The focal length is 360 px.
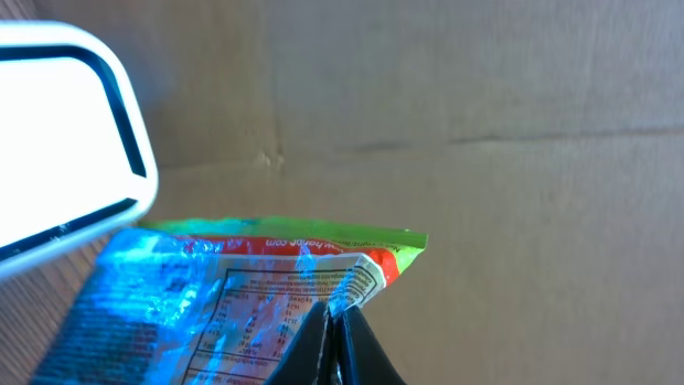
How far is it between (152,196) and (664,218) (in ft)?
0.891

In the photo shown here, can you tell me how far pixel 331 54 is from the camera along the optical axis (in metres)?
0.197

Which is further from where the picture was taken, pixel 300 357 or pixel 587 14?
pixel 587 14

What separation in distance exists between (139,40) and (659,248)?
0.333 meters

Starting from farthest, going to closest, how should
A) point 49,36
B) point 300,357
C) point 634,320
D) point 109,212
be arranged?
point 634,320 → point 109,212 → point 49,36 → point 300,357

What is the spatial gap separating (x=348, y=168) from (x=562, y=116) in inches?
4.73

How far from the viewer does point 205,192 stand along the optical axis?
260 millimetres

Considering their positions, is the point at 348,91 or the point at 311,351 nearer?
the point at 311,351

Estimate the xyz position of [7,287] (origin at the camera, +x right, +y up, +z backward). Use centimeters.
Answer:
(-17.8, -5.1, -18.6)

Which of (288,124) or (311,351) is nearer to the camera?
(311,351)

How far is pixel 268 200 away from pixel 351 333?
0.187m

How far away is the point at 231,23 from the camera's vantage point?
0.201 m

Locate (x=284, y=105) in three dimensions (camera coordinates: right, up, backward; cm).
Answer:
(-3.5, 5.3, -21.6)

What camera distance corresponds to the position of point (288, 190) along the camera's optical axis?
24.4 centimetres

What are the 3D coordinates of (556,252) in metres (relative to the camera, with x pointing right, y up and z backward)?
(0.132, -0.037, -0.222)

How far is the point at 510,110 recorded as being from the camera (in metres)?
0.190

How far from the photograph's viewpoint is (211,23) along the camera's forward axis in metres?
0.203

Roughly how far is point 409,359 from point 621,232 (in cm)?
17.7

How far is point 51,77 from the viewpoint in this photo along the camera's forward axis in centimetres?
13.4

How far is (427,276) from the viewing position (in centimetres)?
25.1

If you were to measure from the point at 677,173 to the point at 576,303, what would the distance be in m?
0.098

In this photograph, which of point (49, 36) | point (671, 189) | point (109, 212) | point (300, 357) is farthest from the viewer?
point (671, 189)

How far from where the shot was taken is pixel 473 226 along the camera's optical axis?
0.226 meters
